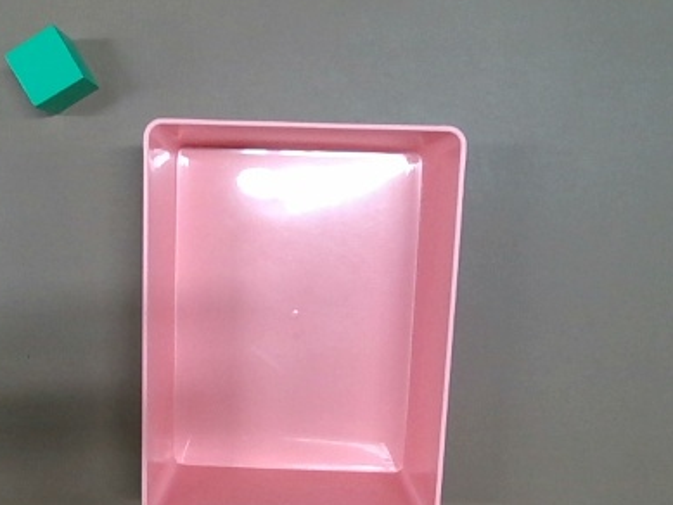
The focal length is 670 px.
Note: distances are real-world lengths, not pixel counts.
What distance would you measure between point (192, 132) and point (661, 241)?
42.6 centimetres

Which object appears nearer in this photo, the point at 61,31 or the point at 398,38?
the point at 61,31

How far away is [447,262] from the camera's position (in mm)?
540

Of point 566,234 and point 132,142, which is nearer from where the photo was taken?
point 132,142

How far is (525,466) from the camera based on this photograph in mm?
645

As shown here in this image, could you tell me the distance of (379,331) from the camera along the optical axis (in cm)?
62.3

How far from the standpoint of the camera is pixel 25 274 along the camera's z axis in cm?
59.0

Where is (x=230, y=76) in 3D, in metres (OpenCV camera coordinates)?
(-0.094, -0.153, 0.593)

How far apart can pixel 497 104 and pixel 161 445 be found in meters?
0.419

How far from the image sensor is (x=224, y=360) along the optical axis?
614 mm

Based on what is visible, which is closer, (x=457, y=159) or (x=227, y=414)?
(x=457, y=159)

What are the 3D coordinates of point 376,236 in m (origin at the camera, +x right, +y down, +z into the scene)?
(0.034, -0.014, 0.616)

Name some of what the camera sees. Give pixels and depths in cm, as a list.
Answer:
- pink bin (298, 336): 61.8 cm

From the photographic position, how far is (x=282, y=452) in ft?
2.054

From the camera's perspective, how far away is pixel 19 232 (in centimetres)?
58.7

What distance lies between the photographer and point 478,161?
61.8cm

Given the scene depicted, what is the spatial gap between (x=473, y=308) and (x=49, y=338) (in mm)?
394

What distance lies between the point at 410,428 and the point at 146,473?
244mm
